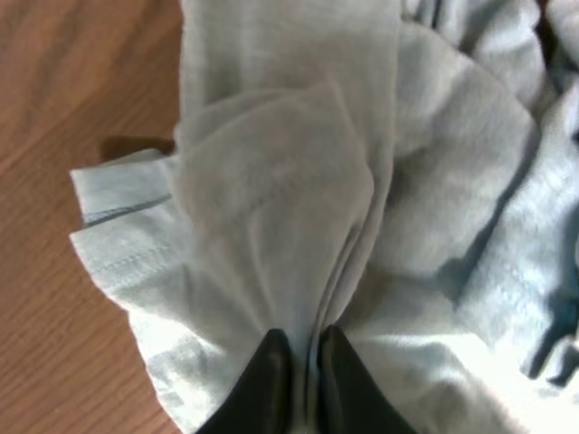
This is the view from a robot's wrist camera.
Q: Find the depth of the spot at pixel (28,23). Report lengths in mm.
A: I'd say 149 millimeters.
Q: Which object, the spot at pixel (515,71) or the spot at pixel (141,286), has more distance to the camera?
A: The spot at pixel (141,286), by depth.
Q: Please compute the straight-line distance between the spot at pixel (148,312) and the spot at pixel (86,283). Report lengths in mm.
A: roughly 30 millimeters
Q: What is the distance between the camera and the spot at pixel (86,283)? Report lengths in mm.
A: Roughly 151 millimeters.
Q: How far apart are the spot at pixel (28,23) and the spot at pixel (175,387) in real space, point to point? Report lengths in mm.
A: Around 147 millimeters, point to point.
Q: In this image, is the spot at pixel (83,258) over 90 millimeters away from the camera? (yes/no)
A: Yes
